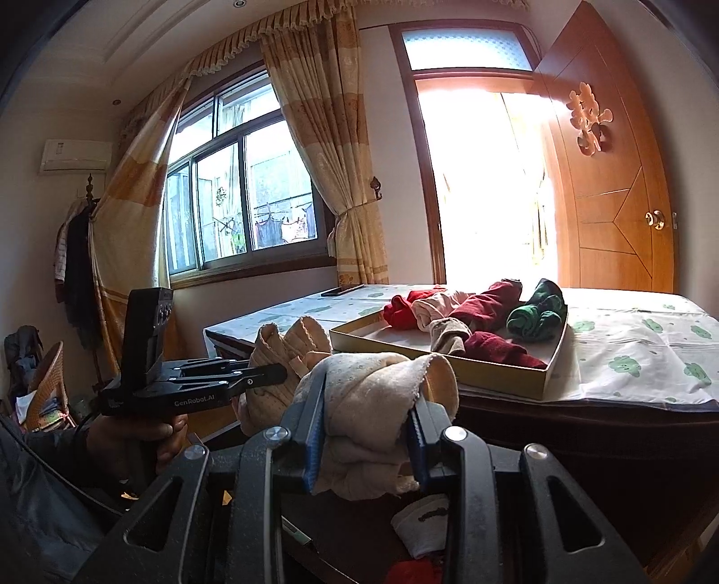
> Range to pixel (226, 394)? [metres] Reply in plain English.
Along the camera's viewing axis, pixel (226, 394) is 0.194 metres out.
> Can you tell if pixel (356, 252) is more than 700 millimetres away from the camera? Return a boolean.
True
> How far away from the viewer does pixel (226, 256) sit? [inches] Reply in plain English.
Relative to the camera, pixel (226, 256) sits at a depth of 72.0 inches.
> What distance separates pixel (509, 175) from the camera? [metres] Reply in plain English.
The range from the camera to pixel (509, 175) is 2.189 metres.
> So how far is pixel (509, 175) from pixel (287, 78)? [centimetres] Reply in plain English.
Going straight from pixel (509, 175) to pixel (287, 78) covers 213.8 centimetres.
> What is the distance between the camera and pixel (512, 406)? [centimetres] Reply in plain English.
The z-distance from the camera to pixel (512, 406) is 21.8 centimetres.
